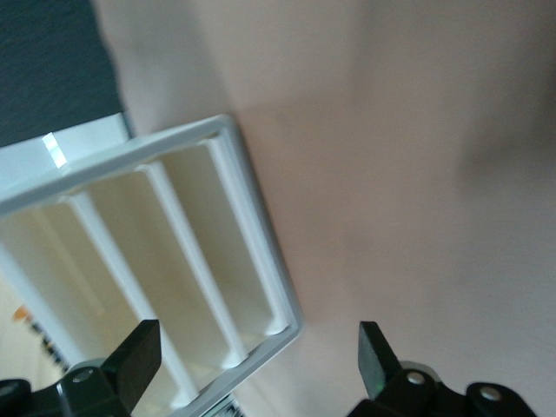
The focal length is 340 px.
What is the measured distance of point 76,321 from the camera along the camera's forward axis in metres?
0.29

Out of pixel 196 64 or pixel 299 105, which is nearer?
pixel 299 105

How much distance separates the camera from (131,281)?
29.3 cm

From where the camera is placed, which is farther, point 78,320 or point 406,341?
point 78,320

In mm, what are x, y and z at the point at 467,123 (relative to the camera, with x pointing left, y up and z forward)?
(-88, 42, 157)

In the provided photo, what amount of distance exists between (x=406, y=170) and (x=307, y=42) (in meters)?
0.10

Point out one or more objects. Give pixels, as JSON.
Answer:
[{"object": "cabinet", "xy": [166, 261]}]

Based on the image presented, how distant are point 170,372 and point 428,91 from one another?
0.33m

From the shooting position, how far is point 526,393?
19.8 cm

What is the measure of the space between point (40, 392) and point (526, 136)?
0.20m

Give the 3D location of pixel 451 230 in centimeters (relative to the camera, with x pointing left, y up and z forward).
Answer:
(-9.7, -1.0, 19.1)

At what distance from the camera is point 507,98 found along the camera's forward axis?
0.459ft

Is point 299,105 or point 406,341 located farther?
point 406,341

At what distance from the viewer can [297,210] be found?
318mm

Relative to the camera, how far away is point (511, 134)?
0.474ft

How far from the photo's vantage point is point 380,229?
238mm

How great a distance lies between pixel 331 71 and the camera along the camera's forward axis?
21.0cm

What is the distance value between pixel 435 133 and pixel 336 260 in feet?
0.51
